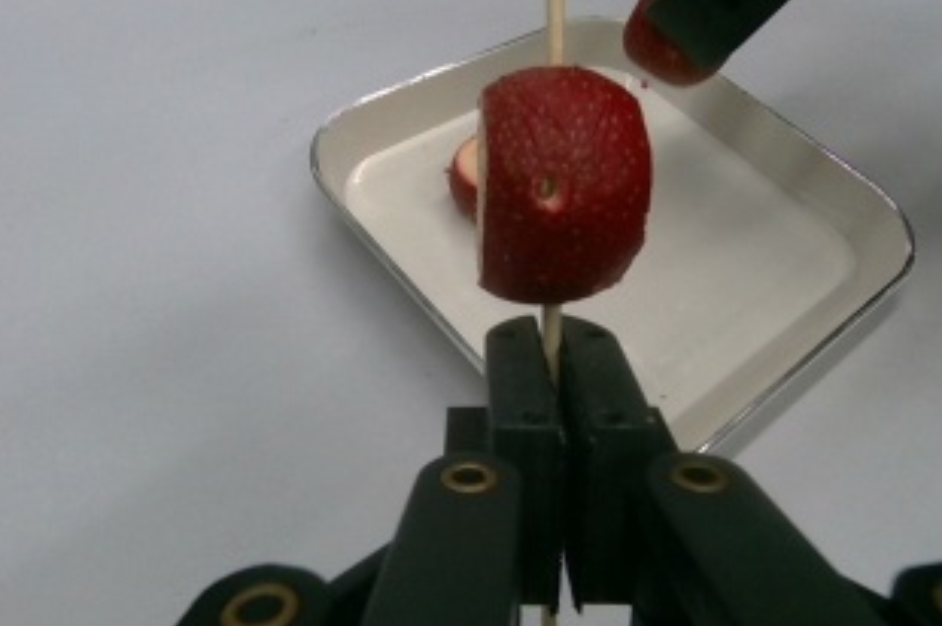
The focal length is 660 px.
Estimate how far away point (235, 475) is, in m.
0.16
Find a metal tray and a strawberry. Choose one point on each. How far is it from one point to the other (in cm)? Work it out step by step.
Metal tray: pixel (779, 250), depth ≈ 21.7 cm
Strawberry: pixel (563, 189), depth ≈ 8.1 cm
Difference in the image plane ≈ 9.0 cm
Depth difference = 21.7 - 8.1 = 13.6 cm
Total distance = √(difference in the image plane² + depth difference²) = √(9.0² + 13.6²) = 16.3 cm
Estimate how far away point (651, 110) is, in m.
0.25
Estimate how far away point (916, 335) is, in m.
0.21
